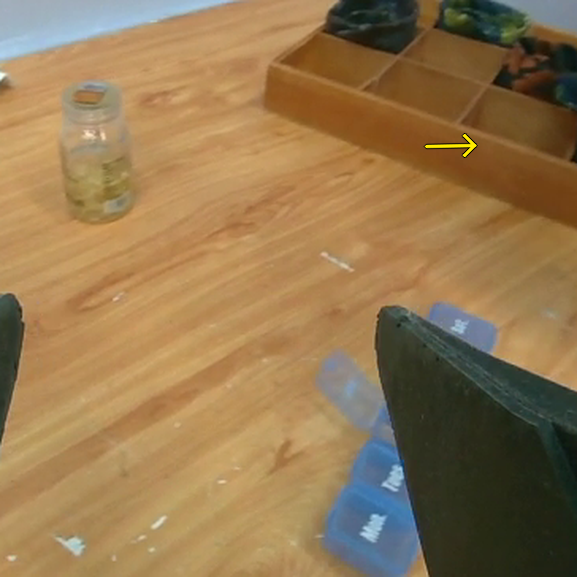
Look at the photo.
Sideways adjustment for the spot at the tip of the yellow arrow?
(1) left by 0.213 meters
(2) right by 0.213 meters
(2) right by 0.213 meters
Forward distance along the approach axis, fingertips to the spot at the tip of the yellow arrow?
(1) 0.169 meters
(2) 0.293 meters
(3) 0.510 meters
(2) 0.293 meters
